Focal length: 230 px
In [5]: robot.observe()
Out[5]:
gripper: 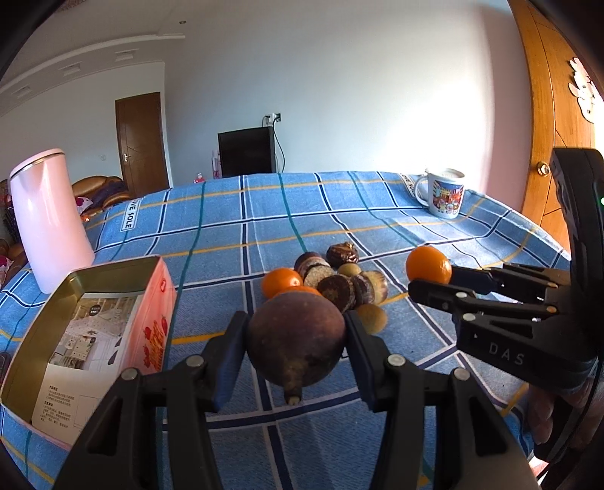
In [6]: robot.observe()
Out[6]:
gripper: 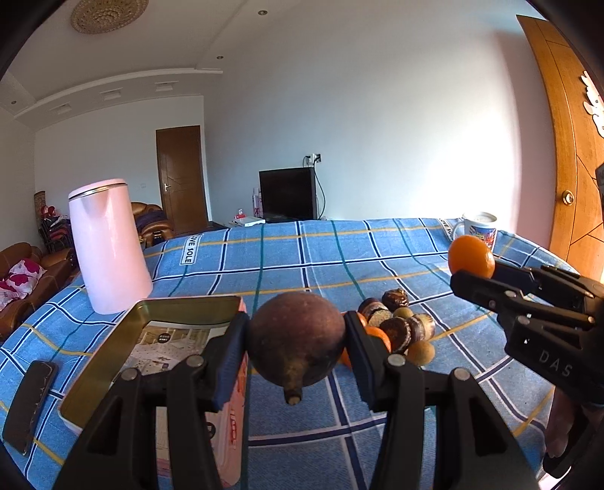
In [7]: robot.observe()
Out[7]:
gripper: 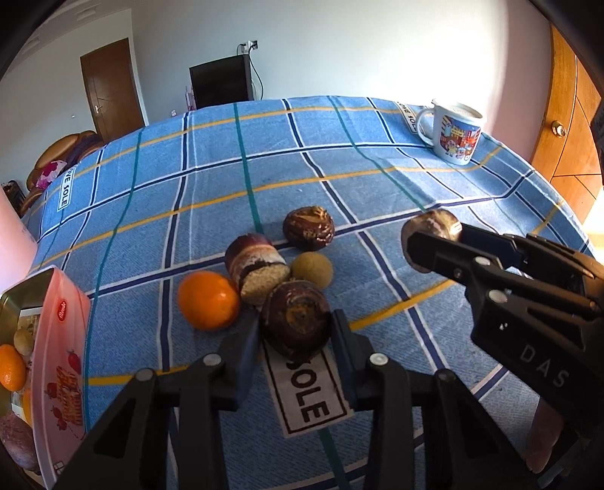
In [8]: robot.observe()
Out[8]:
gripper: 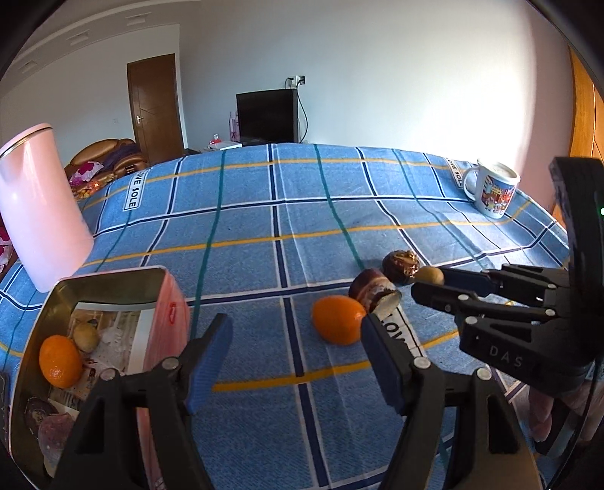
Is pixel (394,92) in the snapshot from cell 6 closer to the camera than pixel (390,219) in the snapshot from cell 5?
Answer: No
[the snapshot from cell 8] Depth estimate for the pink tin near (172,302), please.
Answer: 0.143 metres
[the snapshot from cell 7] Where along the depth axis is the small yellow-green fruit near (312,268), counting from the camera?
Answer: 0.133 metres
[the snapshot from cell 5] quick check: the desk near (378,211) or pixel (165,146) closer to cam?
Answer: The desk near (378,211)
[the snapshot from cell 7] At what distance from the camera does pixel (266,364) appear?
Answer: 0.116 metres
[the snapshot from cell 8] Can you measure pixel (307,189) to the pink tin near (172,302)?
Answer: 0.250 metres
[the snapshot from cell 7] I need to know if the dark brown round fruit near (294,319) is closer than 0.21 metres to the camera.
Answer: Yes
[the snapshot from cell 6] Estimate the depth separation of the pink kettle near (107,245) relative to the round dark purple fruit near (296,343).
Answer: 0.187 metres
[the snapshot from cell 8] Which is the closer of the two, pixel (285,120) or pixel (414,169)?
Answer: Pixel (414,169)
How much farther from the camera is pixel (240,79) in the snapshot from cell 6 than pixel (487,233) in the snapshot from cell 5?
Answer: 1.978 metres
